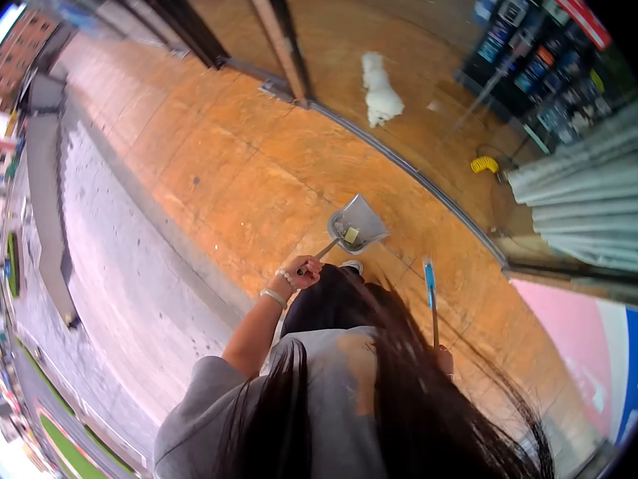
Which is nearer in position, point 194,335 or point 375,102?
point 375,102

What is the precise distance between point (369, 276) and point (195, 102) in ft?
6.059

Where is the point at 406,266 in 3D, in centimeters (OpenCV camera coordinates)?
(52.0, 15.8, 139.3)

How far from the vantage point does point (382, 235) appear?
1.363m

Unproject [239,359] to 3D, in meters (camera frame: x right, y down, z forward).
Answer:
(-0.139, 0.213, 0.381)

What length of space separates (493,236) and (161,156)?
243.9 centimetres

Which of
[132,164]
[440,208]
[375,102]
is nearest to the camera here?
[375,102]

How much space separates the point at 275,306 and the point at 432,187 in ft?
4.187

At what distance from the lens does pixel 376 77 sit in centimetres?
110.7

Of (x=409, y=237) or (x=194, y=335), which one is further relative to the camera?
(x=194, y=335)

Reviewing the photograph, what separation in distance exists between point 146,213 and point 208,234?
76.4 centimetres

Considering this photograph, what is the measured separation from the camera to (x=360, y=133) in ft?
4.709

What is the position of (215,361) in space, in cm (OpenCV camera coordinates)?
(-12.2, 14.7, 25.1)

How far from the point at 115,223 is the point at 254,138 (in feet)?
6.501

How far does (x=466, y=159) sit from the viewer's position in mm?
1341

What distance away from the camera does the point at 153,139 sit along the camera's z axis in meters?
1.635

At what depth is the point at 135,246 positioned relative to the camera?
6.141 ft

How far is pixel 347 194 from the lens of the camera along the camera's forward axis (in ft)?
4.652

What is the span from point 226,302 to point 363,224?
1035mm

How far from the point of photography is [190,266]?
1591mm

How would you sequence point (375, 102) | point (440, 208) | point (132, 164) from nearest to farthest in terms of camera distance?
point (375, 102) → point (440, 208) → point (132, 164)

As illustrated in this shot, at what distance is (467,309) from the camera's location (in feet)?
4.422
